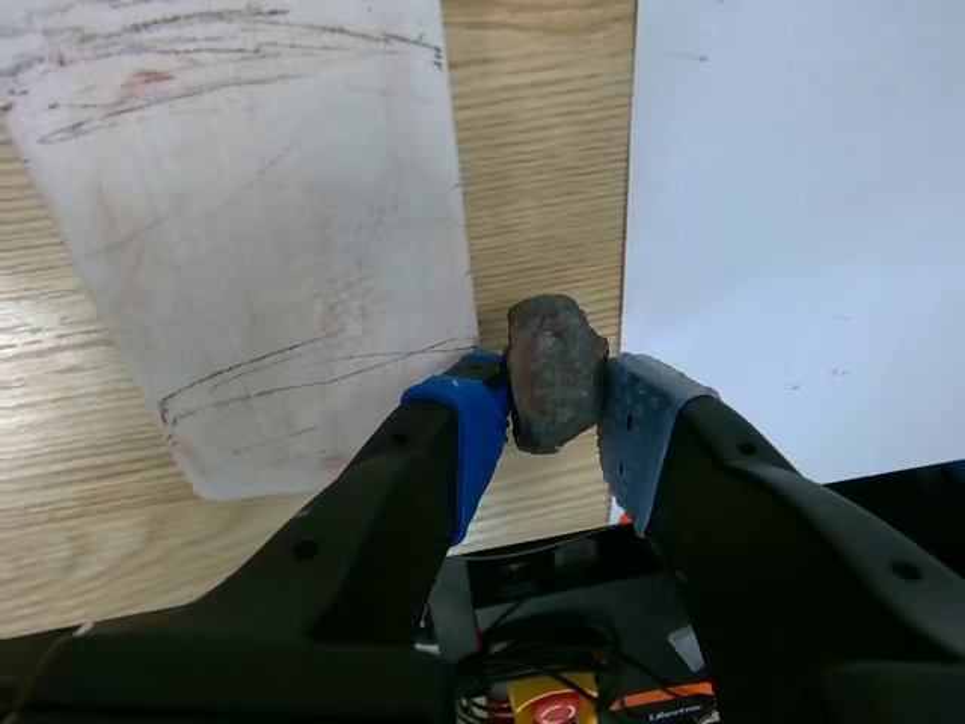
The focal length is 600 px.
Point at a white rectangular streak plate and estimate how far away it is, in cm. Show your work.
Position in the image: (257, 228)
Opposite edges: (73, 255), (462, 211)
Size in pixels = √((462 - 73)² + (255 - 211)²) = 391 px
Real size ≈ 6.3 cm
Distance = focal length · real size / size in pixels = 600 · 6.3 / 391 = 9.7 cm
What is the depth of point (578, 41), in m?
0.098
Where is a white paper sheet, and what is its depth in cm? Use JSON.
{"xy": [799, 211], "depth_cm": 12.2}
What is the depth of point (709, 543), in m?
0.106
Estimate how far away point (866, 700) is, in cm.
4.9
